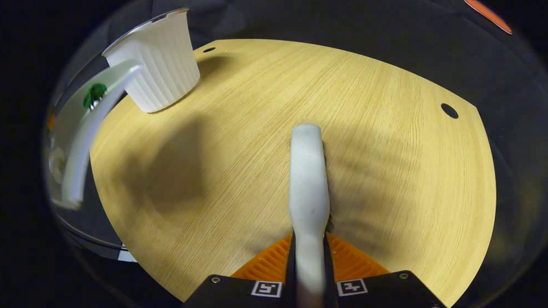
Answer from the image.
From the viewpoint of this photo, the broom at 309,177 is 6 inches away.
Relative to the camera, the spot at pixel 216,279 sits at a depth of 3 inches.
The distance between the camera and the spot at pixel 326,253 comes out to 4 inches.
